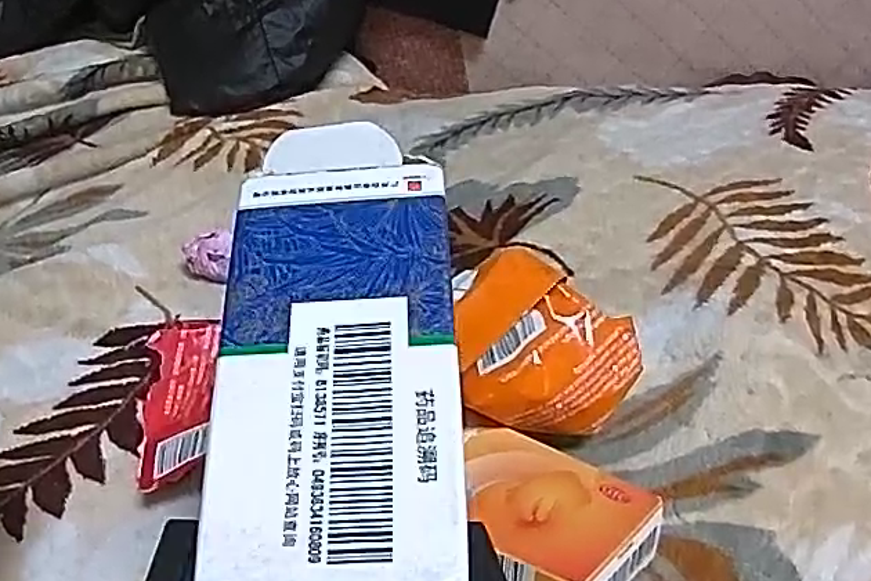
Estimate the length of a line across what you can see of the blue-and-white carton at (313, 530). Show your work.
True size ≈ 3.3 cm
Edges: (199, 528), (465, 533)
Size in pixels = √((465 - 199)² + (533 - 528)²) = 266 px
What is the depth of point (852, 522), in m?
0.228
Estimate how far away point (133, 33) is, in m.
0.647
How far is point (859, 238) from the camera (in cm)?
35.2
